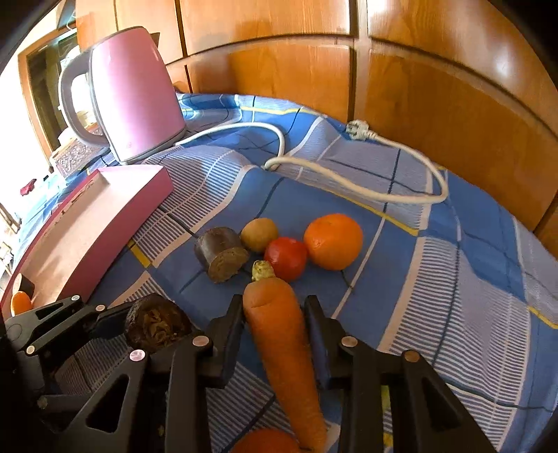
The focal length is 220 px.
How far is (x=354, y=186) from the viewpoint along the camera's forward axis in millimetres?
154

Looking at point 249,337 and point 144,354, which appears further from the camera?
point 249,337

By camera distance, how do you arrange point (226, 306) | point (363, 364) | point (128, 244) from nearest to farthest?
point (363, 364)
point (226, 306)
point (128, 244)

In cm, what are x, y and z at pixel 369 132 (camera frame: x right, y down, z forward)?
(13.4, -15.5, 25.2)

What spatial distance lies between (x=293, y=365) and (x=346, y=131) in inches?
12.29

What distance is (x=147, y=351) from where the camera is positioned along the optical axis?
96 mm

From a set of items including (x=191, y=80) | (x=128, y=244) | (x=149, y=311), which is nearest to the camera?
(x=149, y=311)

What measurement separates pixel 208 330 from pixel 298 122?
0.993 feet

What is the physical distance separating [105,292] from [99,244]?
41 millimetres

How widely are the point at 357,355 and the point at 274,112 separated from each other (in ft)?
1.19

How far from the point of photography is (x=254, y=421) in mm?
88

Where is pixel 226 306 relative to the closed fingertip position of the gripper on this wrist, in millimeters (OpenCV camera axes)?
(-33, 5, 6)

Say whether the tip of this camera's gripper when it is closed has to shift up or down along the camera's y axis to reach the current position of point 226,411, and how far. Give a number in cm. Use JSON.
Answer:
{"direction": "down", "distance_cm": 5.8}

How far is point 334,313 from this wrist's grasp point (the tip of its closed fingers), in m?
0.04

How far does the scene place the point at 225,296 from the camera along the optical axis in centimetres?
14.0

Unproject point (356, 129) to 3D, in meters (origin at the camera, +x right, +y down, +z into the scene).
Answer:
(0.120, -0.166, 0.266)

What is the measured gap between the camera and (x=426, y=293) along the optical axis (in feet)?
0.40

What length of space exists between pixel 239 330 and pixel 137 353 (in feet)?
0.16

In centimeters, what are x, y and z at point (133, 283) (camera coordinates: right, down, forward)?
(-11.3, 3.3, 14.3)

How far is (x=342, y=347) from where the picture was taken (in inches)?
2.86

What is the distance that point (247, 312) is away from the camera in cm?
10.4

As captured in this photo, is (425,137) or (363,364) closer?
(363,364)

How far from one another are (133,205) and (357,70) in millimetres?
329

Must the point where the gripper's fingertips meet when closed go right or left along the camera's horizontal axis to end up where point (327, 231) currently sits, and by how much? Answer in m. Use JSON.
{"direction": "right", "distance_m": 0.033}

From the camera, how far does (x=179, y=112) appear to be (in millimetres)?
293

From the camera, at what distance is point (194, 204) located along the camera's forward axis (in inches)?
7.81

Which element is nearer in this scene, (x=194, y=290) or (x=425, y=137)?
(x=194, y=290)
